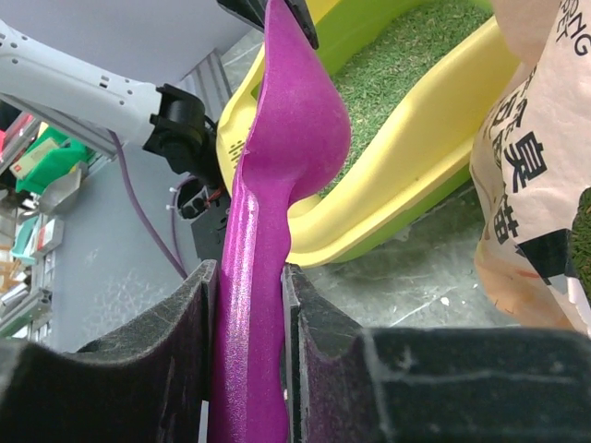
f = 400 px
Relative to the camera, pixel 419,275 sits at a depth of 0.392 m.
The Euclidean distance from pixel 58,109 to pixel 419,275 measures 0.430 m.
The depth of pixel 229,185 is 0.457 m.
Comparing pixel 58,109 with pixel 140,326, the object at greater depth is pixel 58,109.
